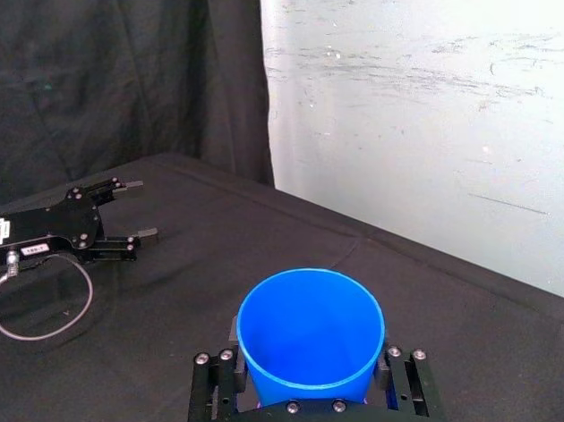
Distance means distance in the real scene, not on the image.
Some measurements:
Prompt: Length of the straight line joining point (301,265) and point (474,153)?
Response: Around 39.3 centimetres, point to point.

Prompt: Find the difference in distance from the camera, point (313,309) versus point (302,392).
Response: 4.9 centimetres farther.

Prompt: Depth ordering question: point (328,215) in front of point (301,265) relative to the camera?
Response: nope

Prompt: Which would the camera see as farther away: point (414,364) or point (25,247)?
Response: My answer is point (25,247).

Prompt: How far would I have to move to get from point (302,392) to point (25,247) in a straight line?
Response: 31.6 centimetres

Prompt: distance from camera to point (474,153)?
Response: The camera is 60.7 centimetres from point (474,153).

